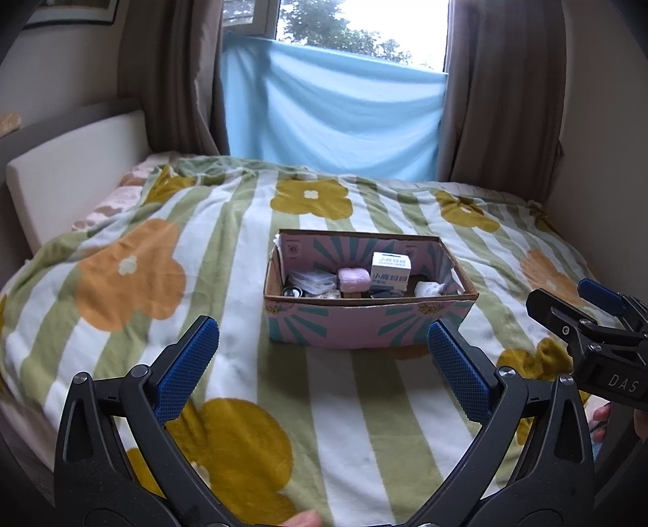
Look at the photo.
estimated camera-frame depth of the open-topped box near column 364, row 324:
33.3 centimetres.
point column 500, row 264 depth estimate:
54.5 centimetres.
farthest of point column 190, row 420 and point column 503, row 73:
Point column 503, row 73.
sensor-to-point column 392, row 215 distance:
75.0 centimetres.
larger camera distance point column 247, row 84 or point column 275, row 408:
Point column 247, row 84.
